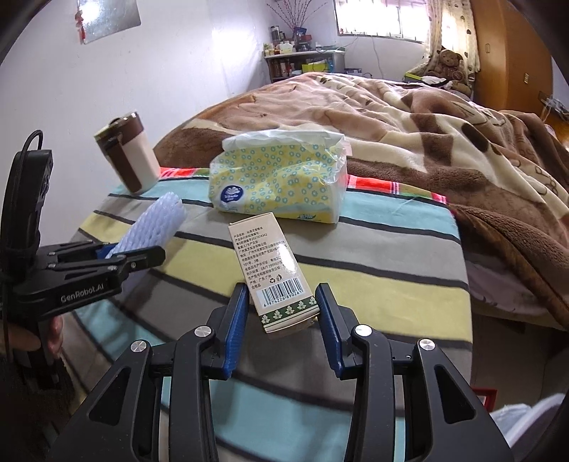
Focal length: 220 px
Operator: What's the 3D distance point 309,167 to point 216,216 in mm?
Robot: Between point 309,167 and point 216,216, the distance is 115 mm.
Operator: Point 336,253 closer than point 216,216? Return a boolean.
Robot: True
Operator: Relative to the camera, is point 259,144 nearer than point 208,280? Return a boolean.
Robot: False
